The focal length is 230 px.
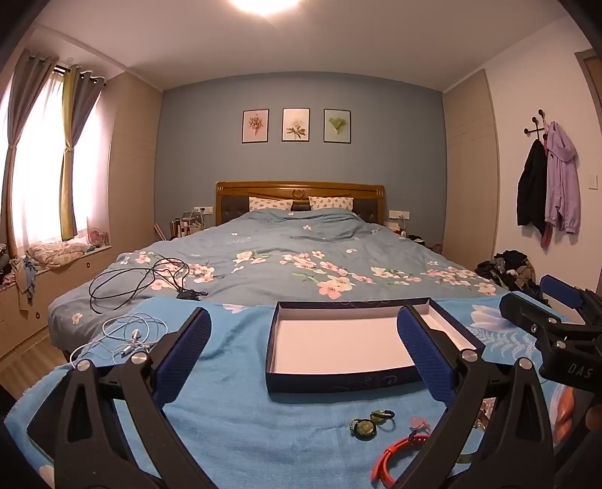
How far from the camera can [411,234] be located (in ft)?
8.158

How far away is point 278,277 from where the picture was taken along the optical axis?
0.690m

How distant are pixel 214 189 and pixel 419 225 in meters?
2.389

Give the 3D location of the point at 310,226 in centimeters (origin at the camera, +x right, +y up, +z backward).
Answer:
(5.7, 13.6, -192.0)

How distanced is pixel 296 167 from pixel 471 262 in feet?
6.874

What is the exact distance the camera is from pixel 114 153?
1.624 metres

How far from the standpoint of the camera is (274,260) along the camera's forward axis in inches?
32.78

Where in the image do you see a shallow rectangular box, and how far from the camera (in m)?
(341,381), 0.217 m

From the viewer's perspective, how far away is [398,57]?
1632 millimetres

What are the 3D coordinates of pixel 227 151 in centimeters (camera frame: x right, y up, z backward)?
(-85.0, 102.2, -234.6)

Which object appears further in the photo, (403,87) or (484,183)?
(403,87)

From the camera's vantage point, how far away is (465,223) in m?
2.011

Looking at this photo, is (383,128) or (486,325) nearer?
(486,325)

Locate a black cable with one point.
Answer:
(150, 278)

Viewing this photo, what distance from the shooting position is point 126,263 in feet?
2.640

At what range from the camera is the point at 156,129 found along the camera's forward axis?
224.6 centimetres

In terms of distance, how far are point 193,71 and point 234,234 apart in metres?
2.106

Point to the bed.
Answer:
(286, 240)

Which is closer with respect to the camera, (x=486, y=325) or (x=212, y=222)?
(x=486, y=325)

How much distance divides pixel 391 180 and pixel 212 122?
7.056 ft
